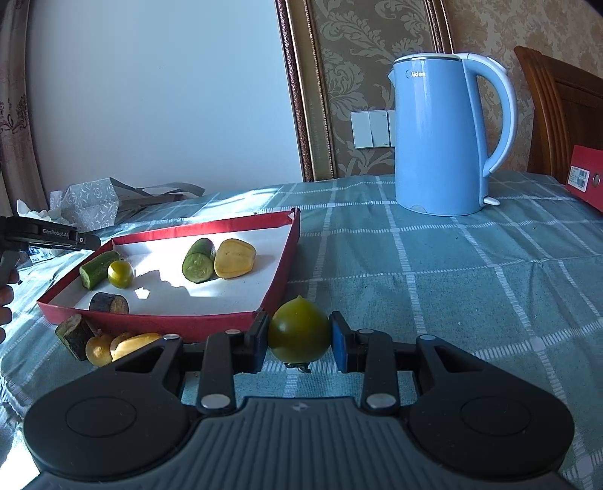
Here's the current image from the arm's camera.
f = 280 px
camera depth of the small green fruit located at <120, 274> (cm) = 28.8
the blue kettle located at <446, 139> distance from lens (cm) = 32.1
camera depth of the green round fruit located at <299, 329> (cm) = 11.9
farther one between the surface at <155, 57> and the yellow fruit located at <234, 258> = surface at <155, 57>
the surface at <469, 193> camera range (cm) = 33.9
camera range to the surface at <252, 287> (cm) = 26.9
distance from camera to the surface at <224, 143> (cm) = 73.3
greater camera distance (the surface at <326, 110>, the surface at <143, 306>) = surface at <326, 110>
